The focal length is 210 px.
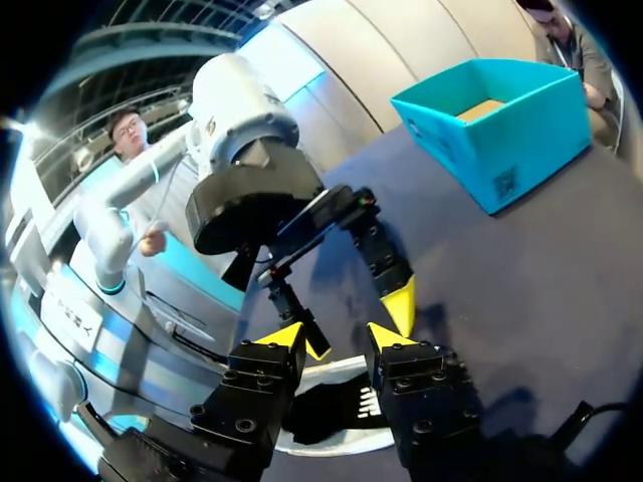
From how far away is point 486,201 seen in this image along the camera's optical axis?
231mm

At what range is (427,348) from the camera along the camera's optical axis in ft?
0.27

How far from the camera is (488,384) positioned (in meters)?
0.13

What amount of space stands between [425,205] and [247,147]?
11.83 inches

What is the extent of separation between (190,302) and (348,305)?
7.660 ft

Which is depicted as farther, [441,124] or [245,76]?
[441,124]

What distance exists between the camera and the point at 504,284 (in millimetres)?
182

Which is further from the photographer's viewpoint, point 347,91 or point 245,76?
point 347,91

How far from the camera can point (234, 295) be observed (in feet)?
8.02

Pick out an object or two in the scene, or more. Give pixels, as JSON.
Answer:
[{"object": "shoe", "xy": [332, 412]}]

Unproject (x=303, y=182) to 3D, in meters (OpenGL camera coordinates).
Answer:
(-0.023, 0.047, -0.148)

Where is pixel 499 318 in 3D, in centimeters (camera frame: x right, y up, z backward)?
(17.5, -7.7, -16.6)

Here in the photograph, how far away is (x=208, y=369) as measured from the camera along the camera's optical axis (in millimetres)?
647

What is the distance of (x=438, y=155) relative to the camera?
0.35m

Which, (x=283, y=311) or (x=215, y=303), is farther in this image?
(x=215, y=303)

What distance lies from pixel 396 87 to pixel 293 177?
6.367ft

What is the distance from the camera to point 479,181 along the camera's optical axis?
218 mm

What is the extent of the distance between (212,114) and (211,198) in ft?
0.39
